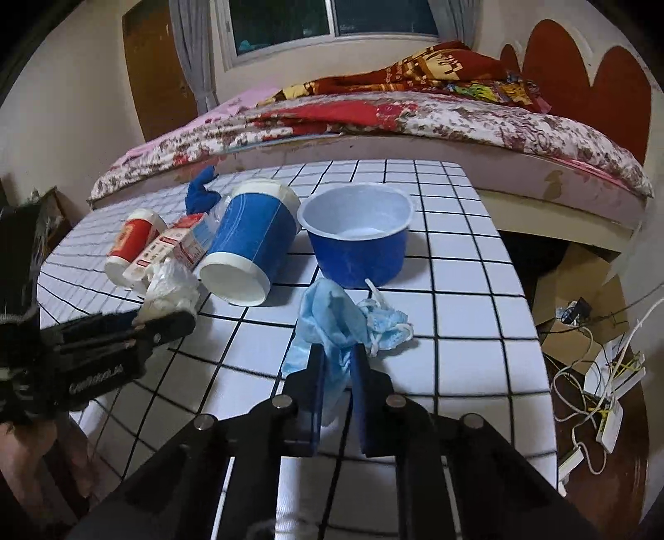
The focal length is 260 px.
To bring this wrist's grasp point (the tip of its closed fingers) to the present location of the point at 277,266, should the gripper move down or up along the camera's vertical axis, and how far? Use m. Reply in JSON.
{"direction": "up", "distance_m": 0.050}

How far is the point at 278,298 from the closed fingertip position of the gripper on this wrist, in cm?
8.0

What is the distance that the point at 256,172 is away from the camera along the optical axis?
414 millimetres

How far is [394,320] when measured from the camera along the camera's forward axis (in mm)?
138

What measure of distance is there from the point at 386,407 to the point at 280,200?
15.9 centimetres

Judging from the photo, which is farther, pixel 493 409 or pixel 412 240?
pixel 412 240

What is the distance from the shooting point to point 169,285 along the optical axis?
0.536 ft

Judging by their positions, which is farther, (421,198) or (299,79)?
(299,79)

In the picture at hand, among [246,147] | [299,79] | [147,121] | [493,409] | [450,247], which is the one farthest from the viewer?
[147,121]

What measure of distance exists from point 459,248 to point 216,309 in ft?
0.69

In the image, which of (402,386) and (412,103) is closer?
(402,386)

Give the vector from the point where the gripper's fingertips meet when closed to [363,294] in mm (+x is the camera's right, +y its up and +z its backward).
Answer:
(19, 31, -51)

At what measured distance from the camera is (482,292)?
0.538 feet

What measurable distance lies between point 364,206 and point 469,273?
4.00 inches

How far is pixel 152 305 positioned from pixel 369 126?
0.44 metres

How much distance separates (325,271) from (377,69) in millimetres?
1840

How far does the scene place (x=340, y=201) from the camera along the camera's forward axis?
203 mm

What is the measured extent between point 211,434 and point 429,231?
226mm

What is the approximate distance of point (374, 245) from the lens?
0.15 metres

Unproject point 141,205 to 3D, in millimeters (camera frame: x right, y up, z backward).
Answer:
(-451, 189, -446)

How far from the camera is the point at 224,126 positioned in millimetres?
454

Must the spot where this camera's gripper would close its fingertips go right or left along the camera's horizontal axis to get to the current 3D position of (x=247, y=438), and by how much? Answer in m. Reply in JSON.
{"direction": "left", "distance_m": 0.025}

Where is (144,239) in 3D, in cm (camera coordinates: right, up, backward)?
(-21.6, 5.4, -22.7)

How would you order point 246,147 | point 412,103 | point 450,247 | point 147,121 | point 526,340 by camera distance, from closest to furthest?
point 526,340, point 450,247, point 412,103, point 246,147, point 147,121

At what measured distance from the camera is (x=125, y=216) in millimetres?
423

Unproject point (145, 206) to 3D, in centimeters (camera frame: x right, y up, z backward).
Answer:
(-42.1, 17.7, -43.0)

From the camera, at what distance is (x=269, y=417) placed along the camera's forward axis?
6.7 centimetres
